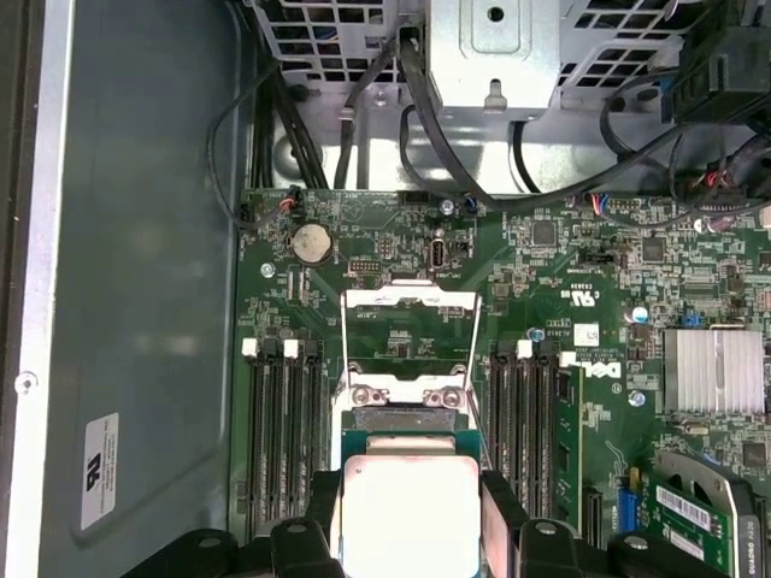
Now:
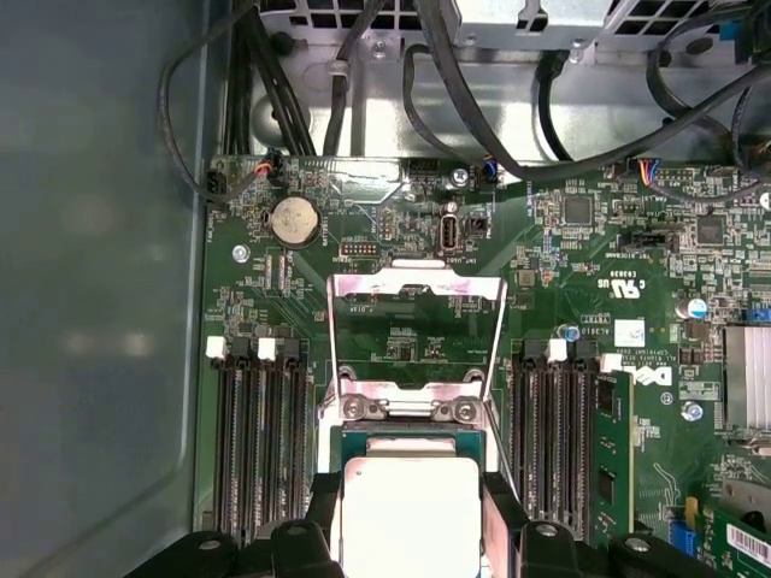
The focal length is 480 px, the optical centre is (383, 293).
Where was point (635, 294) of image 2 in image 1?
[591, 303]
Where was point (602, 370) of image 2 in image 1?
[561, 365]
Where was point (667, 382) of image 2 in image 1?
[617, 375]
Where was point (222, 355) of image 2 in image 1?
[254, 354]
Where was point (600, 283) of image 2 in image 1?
[562, 294]
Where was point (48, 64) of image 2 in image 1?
[143, 143]
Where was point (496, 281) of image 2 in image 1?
[473, 295]
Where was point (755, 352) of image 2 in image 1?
[686, 350]
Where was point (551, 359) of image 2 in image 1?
[519, 356]
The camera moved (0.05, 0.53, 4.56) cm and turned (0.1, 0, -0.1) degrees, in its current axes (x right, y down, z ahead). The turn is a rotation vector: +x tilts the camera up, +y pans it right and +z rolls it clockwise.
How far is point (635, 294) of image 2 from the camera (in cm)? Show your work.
Same point in image 1: (591, 303)
Lens distortion: small
Without the rotation = (591, 303) rotated by (-0.1, 0, 0.1) degrees = (591, 304)
Shift in x = 591 - 635 = -44 px
Pixels from centre = 591 - 383 = 208 px
Depth = (focal length × move right - pixels from centre × move ahead) / shift = (480 × 0.05 - 208 × 4.56) / (-44) = (24 - 948.48) / (-44) = -924.48 / (-44) = 21.0 cm
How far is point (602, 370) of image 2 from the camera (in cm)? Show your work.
Same point in image 1: (561, 365)
Lens distortion: small
Without the rotation = (561, 365) rotated by (-0.1, 0, 0.1) degrees = (561, 366)
Shift in x = 561 - 602 = -41 px
Pixels from centre = 561 - 383 = 178 px
Depth = (focal length × move right - pixels from centre × move ahead) / shift = (480 × 0.05 - 178 × 4.56) / (-41) = (24 - 811.68) / (-41) = -787.68 / (-41) = 19.2 cm
